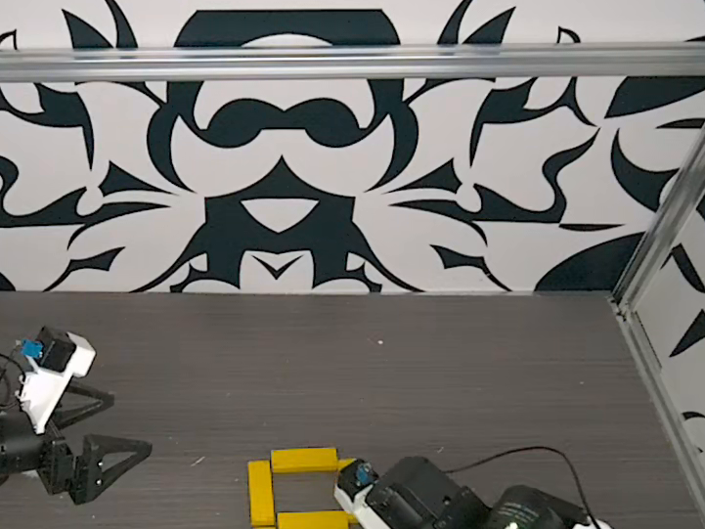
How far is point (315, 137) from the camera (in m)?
1.06
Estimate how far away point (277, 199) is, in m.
1.12
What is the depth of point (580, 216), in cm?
115.2
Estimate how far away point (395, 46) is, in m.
0.94
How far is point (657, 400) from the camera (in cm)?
116.1
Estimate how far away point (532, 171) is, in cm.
110.5
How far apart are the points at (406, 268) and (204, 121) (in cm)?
41.5
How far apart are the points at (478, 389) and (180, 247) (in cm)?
52.4
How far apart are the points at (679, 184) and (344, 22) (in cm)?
56.7
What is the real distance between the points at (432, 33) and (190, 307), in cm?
55.4
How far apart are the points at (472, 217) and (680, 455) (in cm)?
46.7
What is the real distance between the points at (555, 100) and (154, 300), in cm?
67.1
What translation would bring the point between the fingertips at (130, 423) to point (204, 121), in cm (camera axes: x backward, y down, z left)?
-27.2, -40.2, -6.1
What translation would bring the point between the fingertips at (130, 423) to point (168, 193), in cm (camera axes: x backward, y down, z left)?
-36.8, -32.6, -0.1
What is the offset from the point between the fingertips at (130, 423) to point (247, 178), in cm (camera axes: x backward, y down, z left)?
-34.2, -34.2, -12.1
